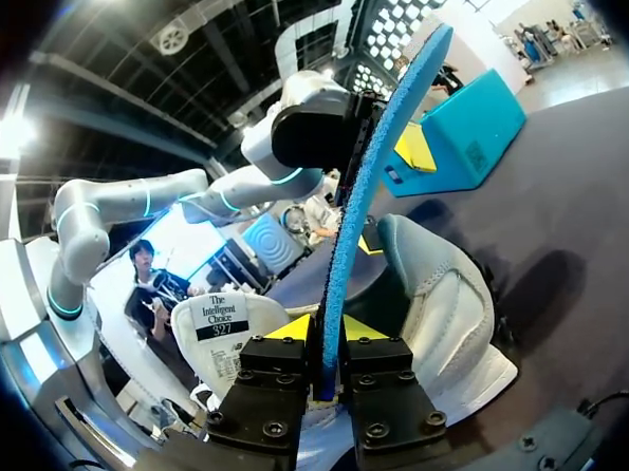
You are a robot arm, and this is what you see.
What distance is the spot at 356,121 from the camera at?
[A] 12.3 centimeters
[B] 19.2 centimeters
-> B
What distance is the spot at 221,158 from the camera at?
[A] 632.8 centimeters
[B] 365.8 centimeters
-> A
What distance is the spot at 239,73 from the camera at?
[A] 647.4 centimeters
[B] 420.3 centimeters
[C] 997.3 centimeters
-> B
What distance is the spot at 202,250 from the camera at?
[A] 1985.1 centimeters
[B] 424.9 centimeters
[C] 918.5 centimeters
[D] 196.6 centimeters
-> D
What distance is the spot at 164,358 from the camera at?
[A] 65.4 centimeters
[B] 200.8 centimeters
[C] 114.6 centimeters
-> B
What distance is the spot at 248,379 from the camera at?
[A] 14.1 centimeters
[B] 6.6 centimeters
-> B
